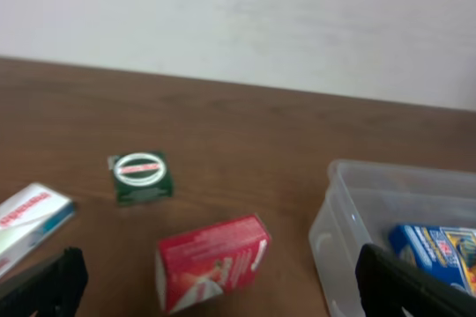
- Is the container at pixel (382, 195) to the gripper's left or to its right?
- Right
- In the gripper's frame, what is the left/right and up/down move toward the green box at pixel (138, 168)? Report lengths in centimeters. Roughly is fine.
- Left: 9 cm, down: 8 cm
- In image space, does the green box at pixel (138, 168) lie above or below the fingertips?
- Above
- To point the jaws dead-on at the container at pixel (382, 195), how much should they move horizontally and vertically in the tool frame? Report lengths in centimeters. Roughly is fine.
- Right: 18 cm, down: 10 cm
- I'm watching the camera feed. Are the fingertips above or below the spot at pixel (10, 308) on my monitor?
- Above
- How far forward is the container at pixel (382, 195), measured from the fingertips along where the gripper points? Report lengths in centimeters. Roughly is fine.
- About 18 cm
